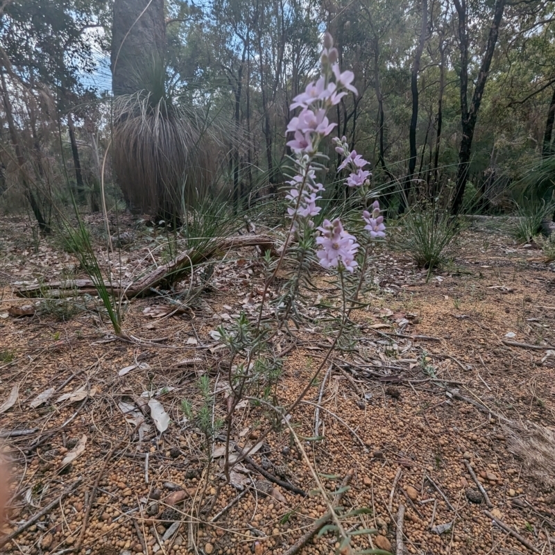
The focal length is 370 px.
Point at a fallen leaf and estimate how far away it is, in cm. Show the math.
Pixel: (166, 311)
Edge pixels: (143, 311), (191, 310)
Apparent size = √((191 - 143)² + (311 - 310)²) = 48 px
Physical size ≈ 10.0 cm
Depth = focal length × physical size / apparent size = 370 × 10.0 / 48 = 77.1 cm
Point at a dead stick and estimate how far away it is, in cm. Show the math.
Pixel: (94, 493)
Edge pixels: (73, 550), (137, 425)
Apparent size = √((137 - 73)² + (550 - 425)²) = 140 px
Physical size ≈ 15.2 cm
Depth = focal length × physical size / apparent size = 370 × 15.2 / 140 = 40.2 cm
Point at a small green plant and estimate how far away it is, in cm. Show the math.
Pixel: (93, 268)
Edge pixels: (76, 209), (121, 332)
Apparent size = √((121 - 76)² + (332 - 209)²) = 131 px
Physical size ≈ 23.4 cm
Depth = focal length × physical size / apparent size = 370 × 23.4 / 131 = 66.1 cm
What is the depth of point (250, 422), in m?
0.49
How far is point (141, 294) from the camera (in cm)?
83.5
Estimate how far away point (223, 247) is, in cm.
90.9
